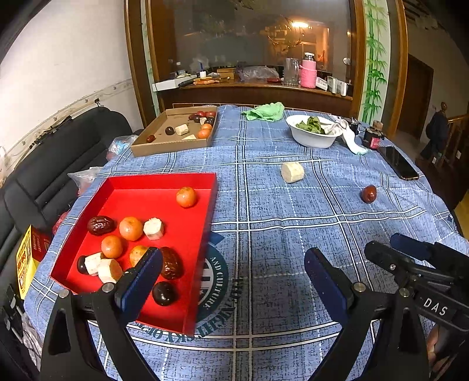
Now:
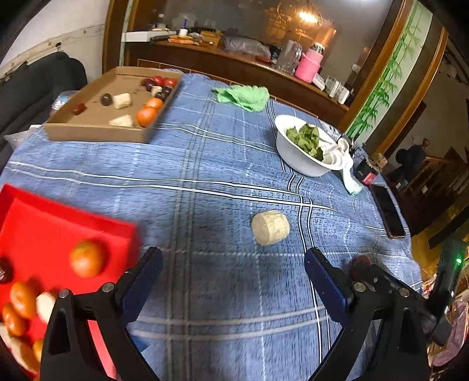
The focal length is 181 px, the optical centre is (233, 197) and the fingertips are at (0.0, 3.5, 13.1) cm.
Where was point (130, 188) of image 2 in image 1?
[205, 169]
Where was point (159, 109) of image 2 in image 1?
[211, 129]
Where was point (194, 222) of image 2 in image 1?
[247, 177]
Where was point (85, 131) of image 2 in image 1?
[166, 145]
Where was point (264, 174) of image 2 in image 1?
[286, 151]
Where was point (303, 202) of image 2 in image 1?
[313, 159]
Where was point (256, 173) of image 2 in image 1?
[281, 151]
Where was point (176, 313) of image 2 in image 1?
[242, 217]
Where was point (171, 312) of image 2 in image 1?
[238, 217]
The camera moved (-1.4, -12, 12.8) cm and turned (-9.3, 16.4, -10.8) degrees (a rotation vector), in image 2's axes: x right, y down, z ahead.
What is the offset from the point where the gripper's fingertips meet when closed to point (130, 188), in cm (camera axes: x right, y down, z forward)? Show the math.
In image 1: (205, 169)
Lens distortion: significant, but it mostly cancels in the depth
Corrected for the turn = (205, 169) rotated by (9.3, -16.4, 10.8) degrees = (155, 123)
Shift in y = 123 - 188 = -65 px
Pixels from centre = 123 - 197 = -74 px
Depth = (focal length * move down - pixels from centre * move ahead) / shift = (181 * (-12) - (-74) * 12.8) / (-65) = (-2172 - (-947.2)) / (-65) = -1224.8 / (-65) = 18.8 cm
Right of the camera ~ -12.3 cm
Down from the camera ~ -1.0 cm
From the fingertips = (right, down, depth) - fingertips = (-12.3, -1.0, 18.8) - (0.0, 3.5, 13.1) = (-12.3, -4.5, 5.7) cm
Between the fingers? no
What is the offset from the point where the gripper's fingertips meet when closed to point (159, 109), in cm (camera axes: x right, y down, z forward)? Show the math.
In image 1: (211, 129)
Lens distortion: too large to triangulate
Estimated depth ~ 25.0 cm
Right of the camera ~ -12.1 cm
Down from the camera ~ -14.2 cm
From the fingertips = (right, down, depth) - fingertips = (-12.1, -14.2, 25.0) - (0.0, 3.5, 13.1) = (-12.1, -17.7, 11.9) cm
Between the fingers? no
